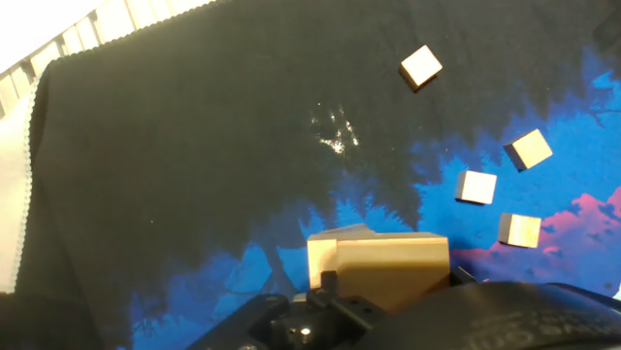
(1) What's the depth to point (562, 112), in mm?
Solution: About 474 mm.
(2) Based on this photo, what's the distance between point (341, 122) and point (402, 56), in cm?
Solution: About 9.8 cm.
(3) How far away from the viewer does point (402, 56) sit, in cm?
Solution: About 48.2 cm.
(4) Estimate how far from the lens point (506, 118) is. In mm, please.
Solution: About 476 mm.
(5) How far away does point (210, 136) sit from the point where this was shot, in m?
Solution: About 0.489 m.
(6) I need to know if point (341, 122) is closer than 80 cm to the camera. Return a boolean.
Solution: True
